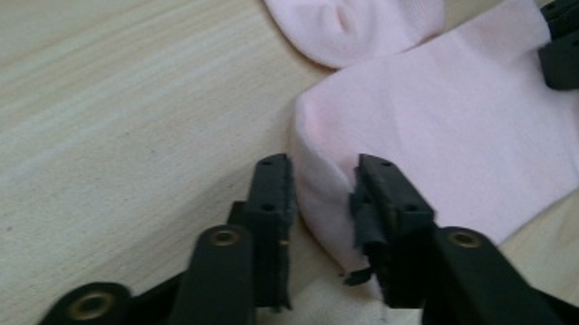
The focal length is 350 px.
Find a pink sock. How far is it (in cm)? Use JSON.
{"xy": [353, 16], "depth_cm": 13.8}
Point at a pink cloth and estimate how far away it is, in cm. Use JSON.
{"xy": [495, 141], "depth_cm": 14.0}
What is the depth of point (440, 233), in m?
0.070
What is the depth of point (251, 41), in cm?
13.5
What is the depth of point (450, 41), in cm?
15.2
